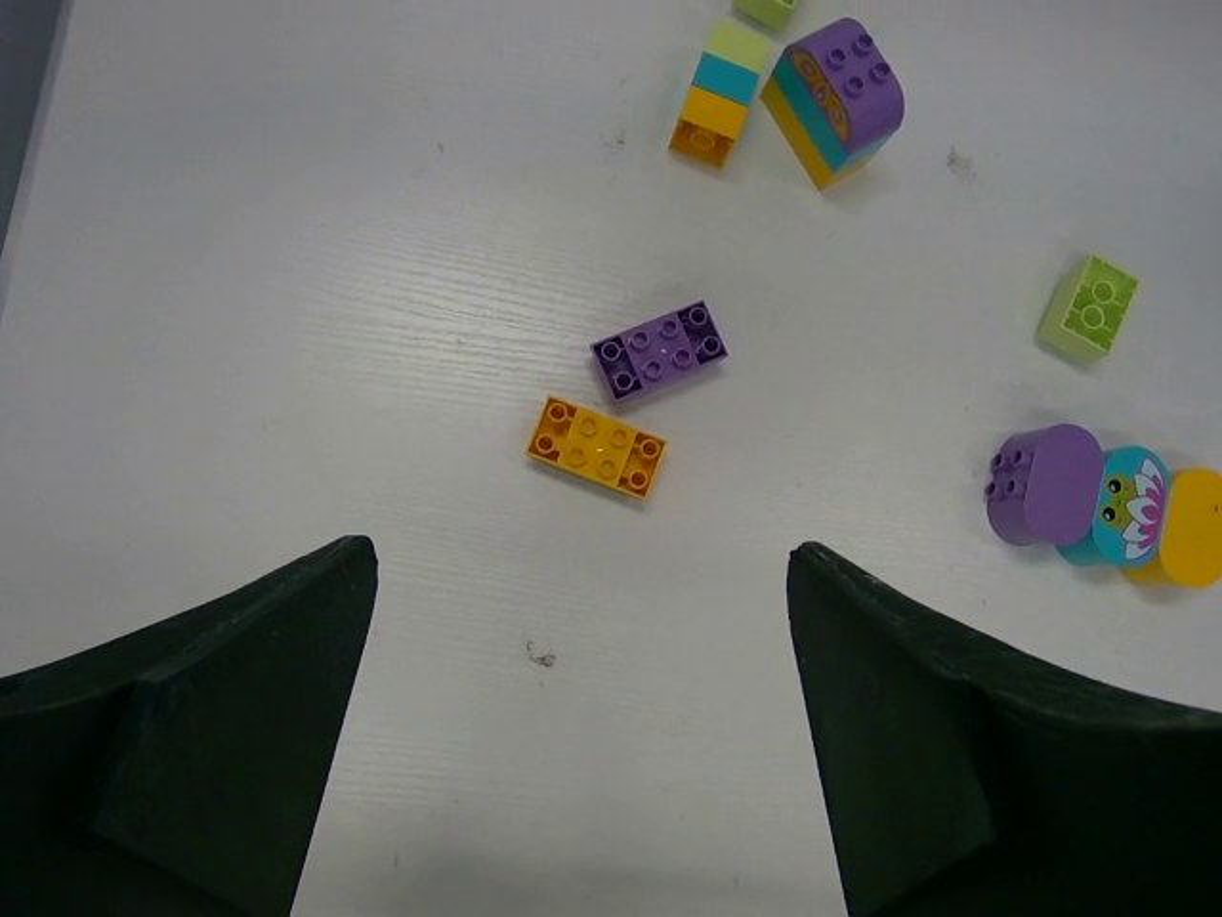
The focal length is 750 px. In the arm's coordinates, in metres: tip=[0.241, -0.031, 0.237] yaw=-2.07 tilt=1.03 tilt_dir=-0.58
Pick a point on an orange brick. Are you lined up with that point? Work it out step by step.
Orange brick: at (598, 446)
Spot straight below the gripper: (534, 567)
Gap right in the image ≈ 0.030 m
Gap up in the image ≈ 0.058 m
Image right, in the arm's axes = (cos(yaw), sin(yaw)) = (cos(-2.07), sin(-2.07)) = (-0.479, -0.878)
Image up, in the arm's axes = (-sin(yaw), cos(yaw)) = (0.878, -0.479)
Move = gap right × image right + gap up × image up = 0.030 × (-0.479, -0.878) + 0.058 × (0.878, -0.479) = (0.037, -0.054) m
Target = tip + move = (0.241, -0.031) + (0.037, -0.054) = (0.278, -0.085) m
Length of the move = √(0.037² + (-0.054)²) = 0.065 m
Lined up (within 0.02 m)? 0.065 ≥ 0.02, so no
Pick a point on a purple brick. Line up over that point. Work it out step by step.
Purple brick: at (663, 350)
Spot straight below the gripper: (534, 567)
Gap right in the image ≈ 0.061 m
Gap up in the image ≈ 0.106 m
Image right, in the arm's axes = (cos(yaw), sin(yaw)) = (cos(-2.07), sin(-2.07)) = (-0.479, -0.878)
Image up, in the arm's axes = (-sin(yaw), cos(yaw)) = (0.878, -0.479)
Move = gap right × image right + gap up × image up = 0.061 × (-0.479, -0.878) + 0.106 × (0.878, -0.479) = (0.064, -0.104) m
Target = tip + move = (0.241, -0.031) + (0.064, -0.104) = (0.305, -0.135) m
Length of the move = √(0.064² + (-0.104)²) = 0.122 m
Already lined up (within 0.02 m)? 0.122 ≥ 0.02, so no
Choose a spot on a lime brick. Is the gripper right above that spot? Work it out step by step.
Lime brick: at (1091, 308)
Spot straight below the gripper: (534, 567)
Gap right in the image ≈ 0.294 m
Gap up in the image ≈ 0.138 m
Image right, in the arm's axes = (cos(yaw), sin(yaw)) = (cos(-2.07), sin(-2.07)) = (-0.479, -0.878)
Image up, in the arm's axes = (-sin(yaw), cos(yaw)) = (0.878, -0.479)
Move = gap right × image right + gap up × image up = 0.294 × (-0.479, -0.878) + 0.138 × (0.878, -0.479) = (-0.020, -0.324) m
Target = tip + move = (0.241, -0.031) + (-0.020, -0.324) = (0.221, -0.355) m
Length of the move = √((-0.020)² + (-0.324)²) = 0.325 m
Lined up (within 0.02 m)? 0.325 ≥ 0.02, so no
